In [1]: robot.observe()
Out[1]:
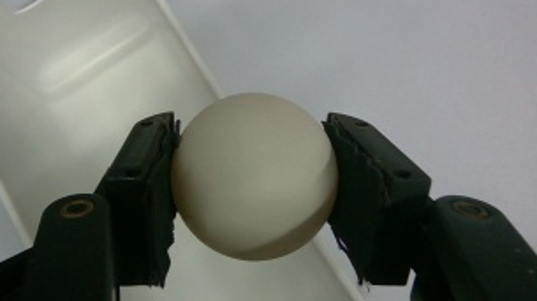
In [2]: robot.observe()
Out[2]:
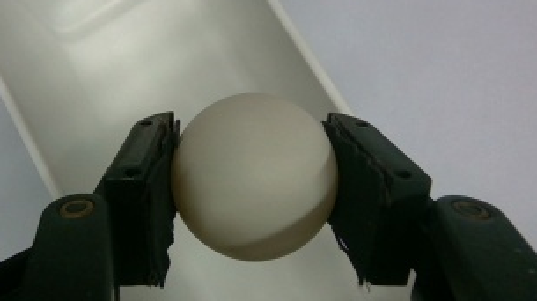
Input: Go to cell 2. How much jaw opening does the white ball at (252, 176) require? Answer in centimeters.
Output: about 4.0 cm
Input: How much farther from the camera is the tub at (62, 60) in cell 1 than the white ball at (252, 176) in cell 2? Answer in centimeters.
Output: 16.5 cm
